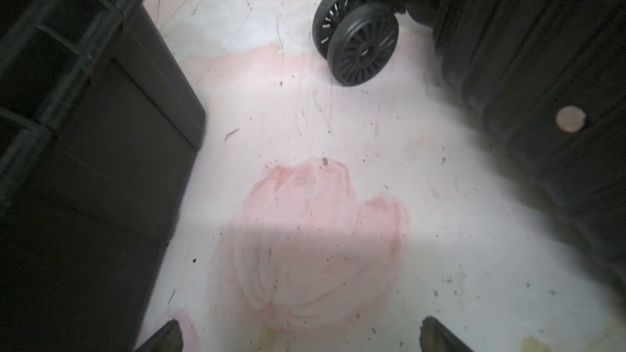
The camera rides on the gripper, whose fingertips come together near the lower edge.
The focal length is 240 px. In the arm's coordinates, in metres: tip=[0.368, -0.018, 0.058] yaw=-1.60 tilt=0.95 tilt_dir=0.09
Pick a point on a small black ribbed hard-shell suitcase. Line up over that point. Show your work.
Small black ribbed hard-shell suitcase: pixel (559, 135)
Spot straight below the gripper: (316, 332)
Error right in the picture ≈ 0.116 m
Error up in the picture ≈ 0.072 m
Picture right, in the arm's axes = (cos(yaw), sin(yaw)) = (cos(-1.60), sin(-1.60)) = (-0.029, -1.000)
Picture up, in the arm's axes = (-sin(yaw), cos(yaw)) = (1.000, -0.029)
Move = error right × picture right + error up × picture up = 0.116 × (-0.029, -1.000) + 0.072 × (1.000, -0.029) = (0.069, -0.118) m
Target = tip + move = (0.368, -0.018) + (0.069, -0.118) = (0.437, -0.136) m
Distance to move = √(0.069² + (-0.118)²) = 0.137 m
Lined up before moving (within 0.02 m)? 0.137 ≥ 0.02, so no
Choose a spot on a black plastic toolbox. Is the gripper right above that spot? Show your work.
Black plastic toolbox: pixel (73, 173)
Spot straight below the gripper: (316, 332)
Error right in the picture ≈ -0.094 m
Error up in the picture ≈ 0.057 m
Picture right, in the arm's axes = (cos(yaw), sin(yaw)) = (cos(-1.60), sin(-1.60)) = (-0.029, -1.000)
Picture up, in the arm's axes = (-sin(yaw), cos(yaw)) = (1.000, -0.029)
Move = error right × picture right + error up × picture up = -0.094 × (-0.029, -1.000) + 0.057 × (1.000, -0.029) = (0.060, 0.092) m
Target = tip + move = (0.368, -0.018) + (0.060, 0.092) = (0.428, 0.074) m
Distance to move = √(0.060² + 0.092²) = 0.110 m
Lined up (within 0.02 m)? 0.110 ≥ 0.02, so no
